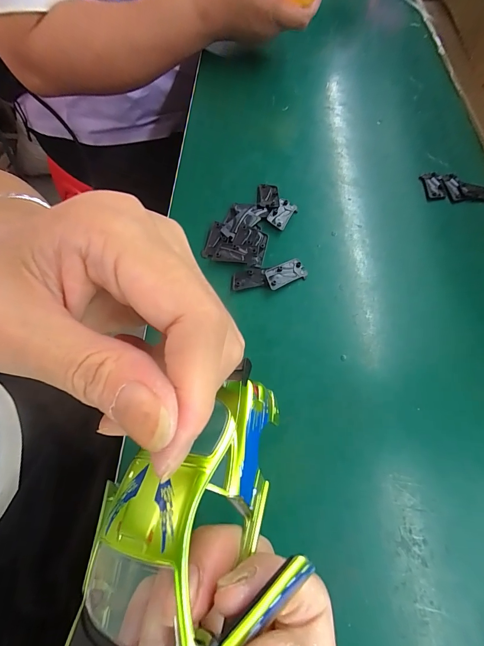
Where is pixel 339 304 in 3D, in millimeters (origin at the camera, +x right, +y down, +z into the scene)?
(72, -14, 240)

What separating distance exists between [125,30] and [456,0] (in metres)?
0.422

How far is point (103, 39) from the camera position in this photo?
34.6 centimetres

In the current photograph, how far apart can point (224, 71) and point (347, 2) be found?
0.289 meters

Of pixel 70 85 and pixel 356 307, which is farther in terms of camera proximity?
pixel 70 85

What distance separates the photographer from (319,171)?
307 mm

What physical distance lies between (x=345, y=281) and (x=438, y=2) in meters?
0.506

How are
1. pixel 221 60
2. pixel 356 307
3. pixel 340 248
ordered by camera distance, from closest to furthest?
pixel 356 307 → pixel 340 248 → pixel 221 60

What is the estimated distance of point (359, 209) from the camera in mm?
282

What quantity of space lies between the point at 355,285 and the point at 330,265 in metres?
0.025

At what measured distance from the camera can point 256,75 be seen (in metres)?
0.441

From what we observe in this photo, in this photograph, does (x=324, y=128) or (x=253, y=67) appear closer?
(x=324, y=128)

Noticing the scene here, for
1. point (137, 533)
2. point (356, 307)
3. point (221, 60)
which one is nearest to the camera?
point (137, 533)

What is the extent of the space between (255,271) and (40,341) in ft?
0.589

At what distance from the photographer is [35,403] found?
333 mm

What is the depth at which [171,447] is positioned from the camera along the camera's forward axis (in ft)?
0.279

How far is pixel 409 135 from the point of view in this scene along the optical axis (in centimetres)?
33.0

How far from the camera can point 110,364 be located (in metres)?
0.088

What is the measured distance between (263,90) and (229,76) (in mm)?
51

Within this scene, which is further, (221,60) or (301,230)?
(221,60)

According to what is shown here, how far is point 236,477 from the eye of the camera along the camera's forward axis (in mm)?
114

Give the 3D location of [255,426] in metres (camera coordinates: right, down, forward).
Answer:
(0.005, 0.040, 0.127)

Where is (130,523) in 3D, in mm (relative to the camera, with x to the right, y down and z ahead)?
(-37, 66, 108)
